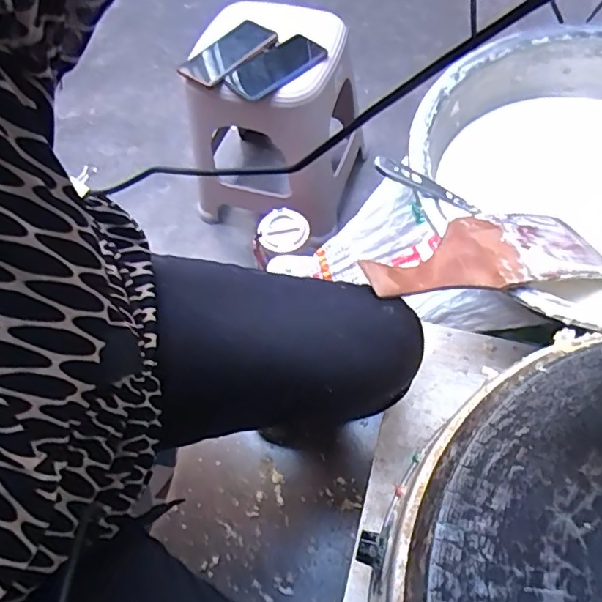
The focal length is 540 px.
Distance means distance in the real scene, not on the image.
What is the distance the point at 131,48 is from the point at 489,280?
1.378 meters

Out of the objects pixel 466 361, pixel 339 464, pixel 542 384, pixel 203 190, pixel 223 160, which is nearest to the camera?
pixel 542 384

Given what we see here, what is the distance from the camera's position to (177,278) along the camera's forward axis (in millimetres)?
522

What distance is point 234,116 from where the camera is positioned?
2.945ft

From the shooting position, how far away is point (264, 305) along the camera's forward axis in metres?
0.509

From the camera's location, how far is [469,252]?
1.885 ft

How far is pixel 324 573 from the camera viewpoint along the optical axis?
2.621ft

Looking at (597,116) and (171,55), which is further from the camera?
(171,55)

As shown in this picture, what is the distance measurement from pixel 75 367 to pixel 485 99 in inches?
27.85

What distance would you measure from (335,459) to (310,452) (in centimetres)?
4.1

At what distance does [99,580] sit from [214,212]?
0.841 metres

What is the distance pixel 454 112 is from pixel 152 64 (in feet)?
3.312

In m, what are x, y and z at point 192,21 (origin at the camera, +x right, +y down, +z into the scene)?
(-0.318, -0.823, 1.600)

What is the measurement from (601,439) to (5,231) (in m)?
0.443

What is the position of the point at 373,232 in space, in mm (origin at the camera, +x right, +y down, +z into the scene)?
(106, -100, 794)

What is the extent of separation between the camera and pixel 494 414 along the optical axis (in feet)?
1.519

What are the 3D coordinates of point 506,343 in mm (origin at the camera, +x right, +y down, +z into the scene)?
(258, 54, 676)

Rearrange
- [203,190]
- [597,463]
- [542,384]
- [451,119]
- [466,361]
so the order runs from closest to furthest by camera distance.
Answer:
[597,463], [542,384], [466,361], [451,119], [203,190]

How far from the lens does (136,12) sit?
1635mm

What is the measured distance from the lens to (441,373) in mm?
664

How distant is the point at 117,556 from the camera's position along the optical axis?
1.393 feet

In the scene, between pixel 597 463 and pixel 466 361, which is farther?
pixel 466 361

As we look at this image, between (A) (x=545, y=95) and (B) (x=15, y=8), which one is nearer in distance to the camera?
(B) (x=15, y=8)
